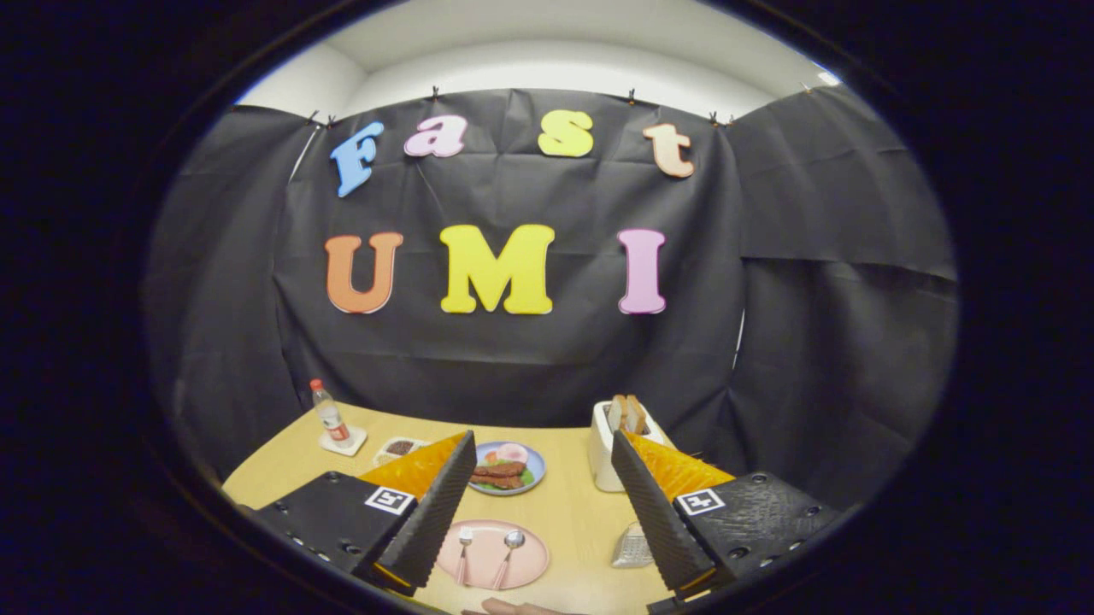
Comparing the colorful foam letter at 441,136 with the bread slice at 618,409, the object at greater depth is the colorful foam letter.
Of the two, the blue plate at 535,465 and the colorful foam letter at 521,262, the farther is the colorful foam letter.
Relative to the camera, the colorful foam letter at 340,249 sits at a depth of 0.706 meters.
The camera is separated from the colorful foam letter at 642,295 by 0.846 meters.
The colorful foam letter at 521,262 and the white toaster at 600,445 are 0.597 meters apart.
